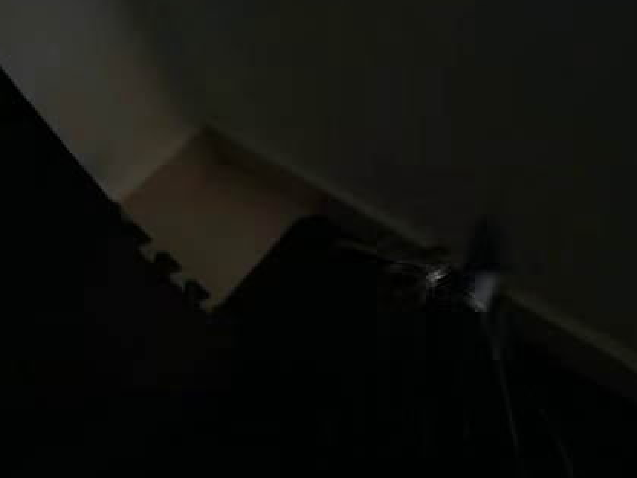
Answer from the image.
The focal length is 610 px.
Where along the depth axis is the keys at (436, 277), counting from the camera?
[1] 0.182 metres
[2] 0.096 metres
[2]

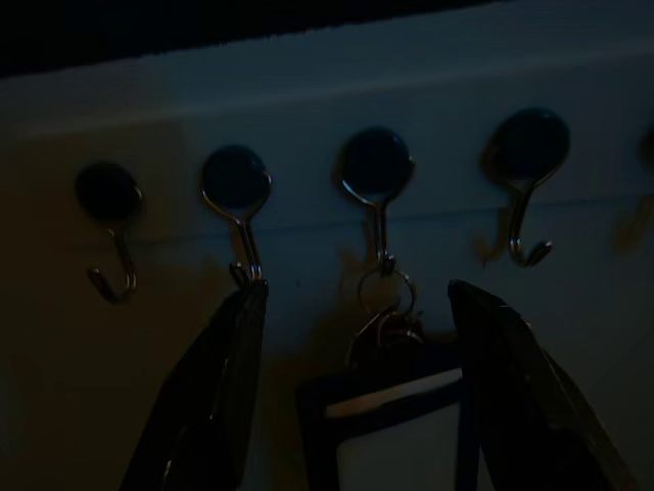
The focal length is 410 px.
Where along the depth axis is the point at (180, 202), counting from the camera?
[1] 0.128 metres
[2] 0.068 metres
[1]

